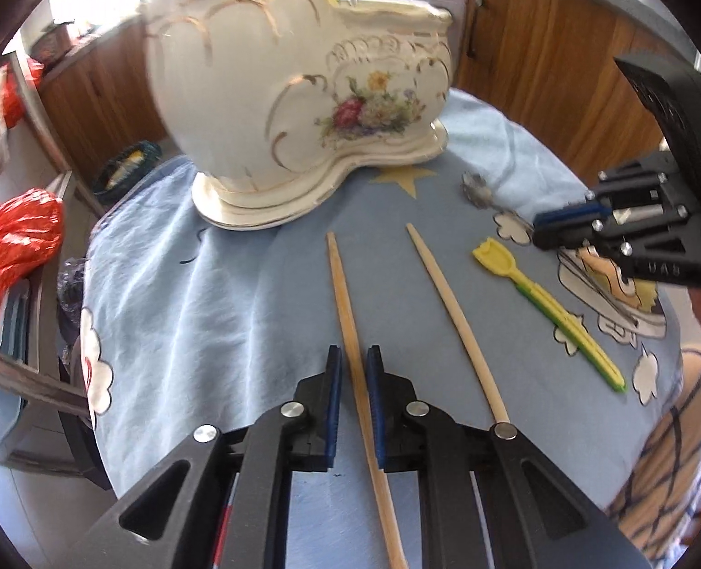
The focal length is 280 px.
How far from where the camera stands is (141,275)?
13.8cm

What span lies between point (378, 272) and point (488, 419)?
3.65 inches

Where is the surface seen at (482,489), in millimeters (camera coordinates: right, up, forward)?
(36, -56, 56)

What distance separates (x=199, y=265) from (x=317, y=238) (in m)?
0.069

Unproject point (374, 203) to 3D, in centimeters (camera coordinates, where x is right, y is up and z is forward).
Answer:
(1.5, 5.1, 17.1)

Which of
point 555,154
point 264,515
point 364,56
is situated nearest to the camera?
point 264,515

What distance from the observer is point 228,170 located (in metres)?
0.118

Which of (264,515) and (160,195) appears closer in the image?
(264,515)

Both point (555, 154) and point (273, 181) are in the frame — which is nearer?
point (273, 181)

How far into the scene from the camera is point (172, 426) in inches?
3.89

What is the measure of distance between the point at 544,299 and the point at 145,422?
8.83 inches

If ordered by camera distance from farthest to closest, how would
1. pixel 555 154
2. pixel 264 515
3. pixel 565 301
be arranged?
1. pixel 555 154
2. pixel 565 301
3. pixel 264 515

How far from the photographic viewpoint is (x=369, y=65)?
10.5 cm

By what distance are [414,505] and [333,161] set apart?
18.3cm

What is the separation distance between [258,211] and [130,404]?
0.426 feet

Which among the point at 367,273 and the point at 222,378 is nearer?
the point at 222,378

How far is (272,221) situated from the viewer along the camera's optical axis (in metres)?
0.141

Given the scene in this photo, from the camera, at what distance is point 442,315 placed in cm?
13.5

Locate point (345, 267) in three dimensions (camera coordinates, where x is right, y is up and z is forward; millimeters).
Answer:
(-3, 9, 148)

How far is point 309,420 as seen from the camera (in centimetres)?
7.6

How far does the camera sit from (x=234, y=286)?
139 mm

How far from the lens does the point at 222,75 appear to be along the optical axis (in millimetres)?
72

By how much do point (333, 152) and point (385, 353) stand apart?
111 millimetres
